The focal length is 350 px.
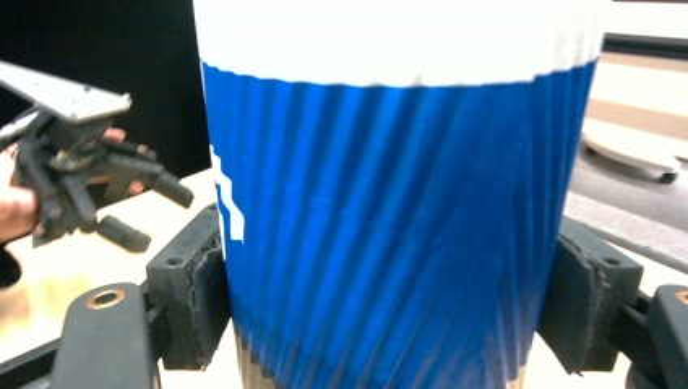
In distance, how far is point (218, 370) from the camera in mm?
310

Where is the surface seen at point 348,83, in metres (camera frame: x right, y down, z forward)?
(0.001, -0.013, 0.042)

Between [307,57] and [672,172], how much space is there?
2.094 meters

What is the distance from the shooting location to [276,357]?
0.212ft

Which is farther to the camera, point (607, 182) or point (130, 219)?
point (607, 182)

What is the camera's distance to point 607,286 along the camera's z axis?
0.065m

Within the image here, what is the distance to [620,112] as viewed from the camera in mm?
1232

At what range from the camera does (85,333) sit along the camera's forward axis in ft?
0.177

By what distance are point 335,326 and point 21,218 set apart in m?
0.354

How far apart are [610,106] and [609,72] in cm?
11.9

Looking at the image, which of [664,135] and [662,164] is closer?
[664,135]

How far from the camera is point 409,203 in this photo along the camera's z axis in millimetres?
47

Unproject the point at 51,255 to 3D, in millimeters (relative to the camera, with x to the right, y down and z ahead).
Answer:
(-370, 76, 443)

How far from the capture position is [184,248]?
2.77 inches

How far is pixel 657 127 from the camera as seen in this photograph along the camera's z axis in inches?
46.19

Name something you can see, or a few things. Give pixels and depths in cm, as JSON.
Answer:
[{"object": "cup", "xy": [390, 226], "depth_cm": 4.8}]

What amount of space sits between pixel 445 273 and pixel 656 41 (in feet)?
3.789

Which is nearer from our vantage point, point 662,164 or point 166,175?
point 166,175
